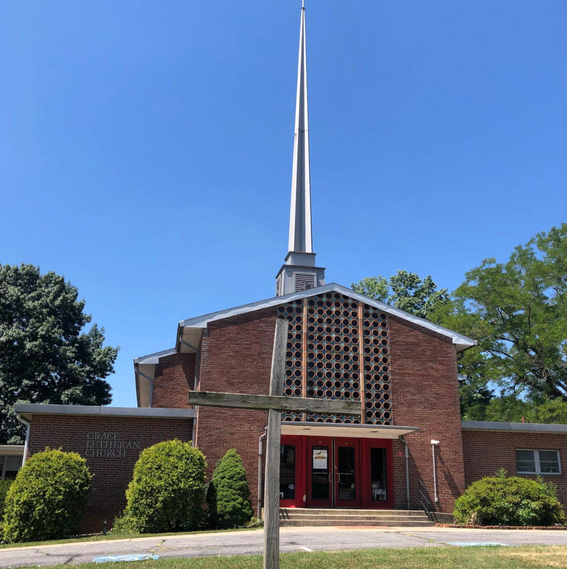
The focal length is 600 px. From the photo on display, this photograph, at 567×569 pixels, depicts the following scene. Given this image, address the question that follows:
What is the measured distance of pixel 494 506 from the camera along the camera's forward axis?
681 inches

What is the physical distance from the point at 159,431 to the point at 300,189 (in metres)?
16.3

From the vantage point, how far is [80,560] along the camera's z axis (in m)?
10.4

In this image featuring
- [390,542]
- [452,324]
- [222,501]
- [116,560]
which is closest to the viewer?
[116,560]

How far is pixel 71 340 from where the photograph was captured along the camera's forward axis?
3816cm

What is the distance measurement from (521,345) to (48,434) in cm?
2657

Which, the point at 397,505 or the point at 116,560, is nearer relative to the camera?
the point at 116,560

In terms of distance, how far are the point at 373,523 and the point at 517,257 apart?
2427 cm

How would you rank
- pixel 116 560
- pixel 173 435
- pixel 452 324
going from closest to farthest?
pixel 116 560 → pixel 173 435 → pixel 452 324

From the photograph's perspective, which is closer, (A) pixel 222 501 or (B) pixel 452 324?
(A) pixel 222 501

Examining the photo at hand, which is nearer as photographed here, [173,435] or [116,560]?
[116,560]

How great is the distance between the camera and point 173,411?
19.0 metres

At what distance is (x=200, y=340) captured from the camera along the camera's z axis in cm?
2107

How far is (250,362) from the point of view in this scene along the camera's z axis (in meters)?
19.9

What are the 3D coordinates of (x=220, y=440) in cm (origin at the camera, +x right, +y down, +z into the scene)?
(-196, 488, 1879)

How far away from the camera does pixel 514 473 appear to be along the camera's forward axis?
21.0 m

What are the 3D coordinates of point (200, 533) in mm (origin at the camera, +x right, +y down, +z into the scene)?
(-2053, 6135, 14845)

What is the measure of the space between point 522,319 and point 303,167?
1563 cm

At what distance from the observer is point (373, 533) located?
49.1 feet

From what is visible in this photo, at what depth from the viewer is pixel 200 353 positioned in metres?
20.7

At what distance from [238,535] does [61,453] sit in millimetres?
5460

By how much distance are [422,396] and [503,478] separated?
3689 mm

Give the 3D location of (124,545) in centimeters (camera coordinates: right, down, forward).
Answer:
(-325, 534, 1233)
